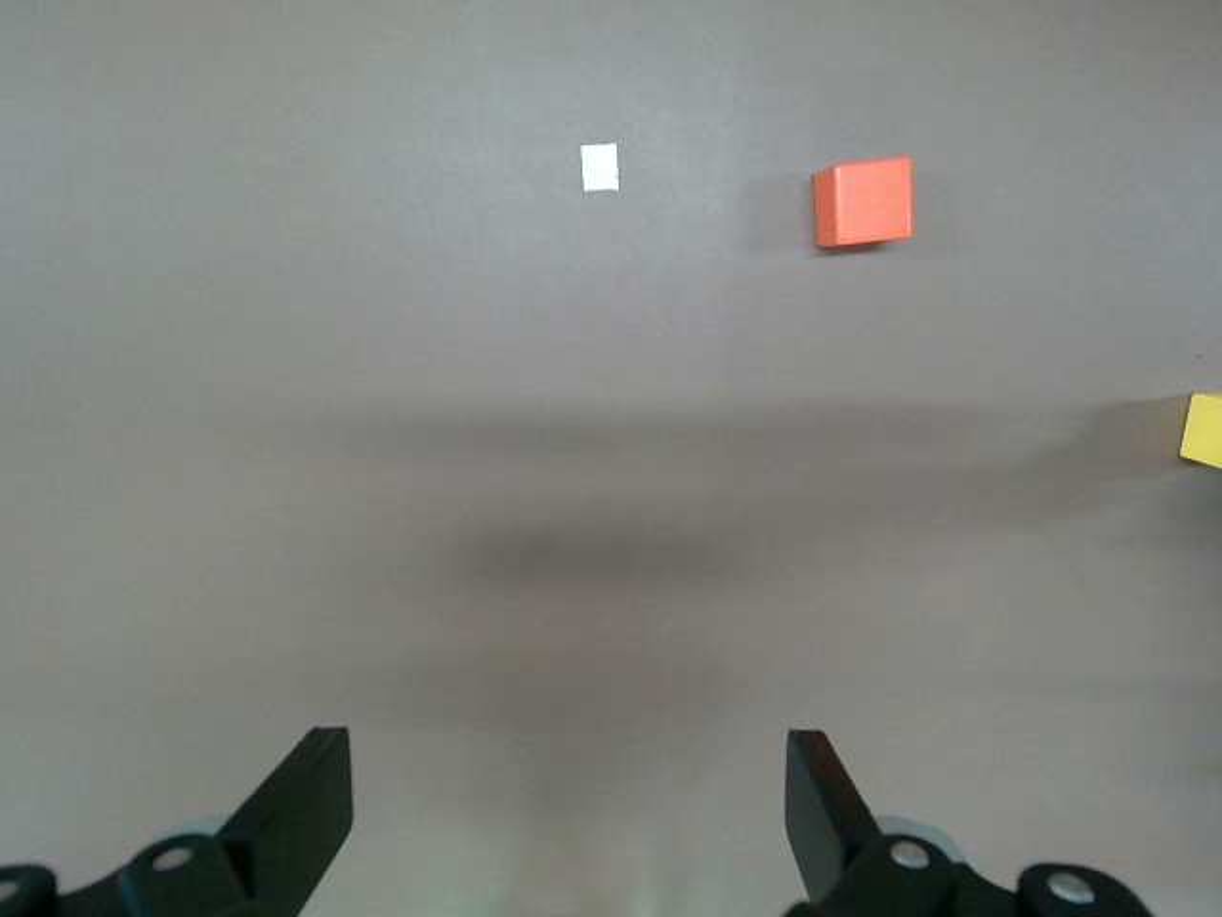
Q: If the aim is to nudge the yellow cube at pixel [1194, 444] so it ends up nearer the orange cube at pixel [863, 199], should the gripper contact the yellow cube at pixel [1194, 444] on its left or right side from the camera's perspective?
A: right
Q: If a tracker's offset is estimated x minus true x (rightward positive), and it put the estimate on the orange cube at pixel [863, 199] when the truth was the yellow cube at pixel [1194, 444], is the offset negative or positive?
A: negative
